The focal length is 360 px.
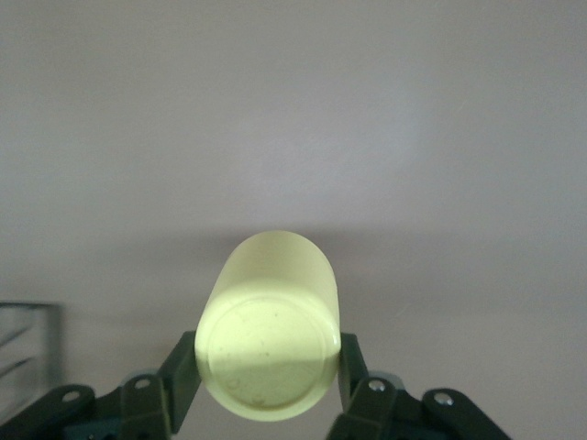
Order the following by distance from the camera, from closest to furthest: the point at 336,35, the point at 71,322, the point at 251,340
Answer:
the point at 251,340, the point at 336,35, the point at 71,322

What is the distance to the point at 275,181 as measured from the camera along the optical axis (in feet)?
1.112

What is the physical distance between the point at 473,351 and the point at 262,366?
0.291 metres

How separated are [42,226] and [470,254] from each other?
418mm

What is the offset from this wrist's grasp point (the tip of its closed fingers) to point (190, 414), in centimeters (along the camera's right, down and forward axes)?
(-9.6, 13.6, 19.2)

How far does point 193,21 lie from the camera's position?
33.2 cm

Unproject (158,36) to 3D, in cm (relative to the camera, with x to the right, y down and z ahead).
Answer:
(-13.0, -17.6, 33.3)

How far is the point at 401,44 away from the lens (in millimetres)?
329

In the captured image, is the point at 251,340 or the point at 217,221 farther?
the point at 217,221

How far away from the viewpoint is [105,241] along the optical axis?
34.6 cm

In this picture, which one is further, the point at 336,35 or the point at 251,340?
the point at 336,35

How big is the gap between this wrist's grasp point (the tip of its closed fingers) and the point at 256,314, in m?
0.042

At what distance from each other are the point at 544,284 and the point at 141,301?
0.392 metres

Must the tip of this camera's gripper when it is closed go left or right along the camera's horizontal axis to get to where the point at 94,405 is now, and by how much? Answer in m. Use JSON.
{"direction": "left", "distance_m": 0.051}

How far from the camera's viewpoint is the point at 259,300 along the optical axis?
0.130m

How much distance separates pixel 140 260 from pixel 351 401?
294mm

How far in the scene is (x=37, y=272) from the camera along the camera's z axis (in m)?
0.349

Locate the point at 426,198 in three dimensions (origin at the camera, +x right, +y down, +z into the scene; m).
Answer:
(0.124, -0.022, 0.337)

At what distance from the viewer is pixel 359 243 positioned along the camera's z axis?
341 millimetres

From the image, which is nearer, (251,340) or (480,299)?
(251,340)

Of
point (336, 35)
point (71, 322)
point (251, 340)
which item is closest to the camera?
point (251, 340)

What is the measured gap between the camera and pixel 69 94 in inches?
13.30

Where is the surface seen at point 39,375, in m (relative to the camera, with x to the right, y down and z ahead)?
(-0.259, 0.156, 0.356)

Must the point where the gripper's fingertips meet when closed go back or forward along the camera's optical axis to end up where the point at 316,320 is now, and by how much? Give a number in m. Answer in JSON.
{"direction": "back", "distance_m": 0.034}

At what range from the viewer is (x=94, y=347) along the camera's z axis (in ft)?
1.157

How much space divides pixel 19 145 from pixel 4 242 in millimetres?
97

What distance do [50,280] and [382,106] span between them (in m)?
0.365
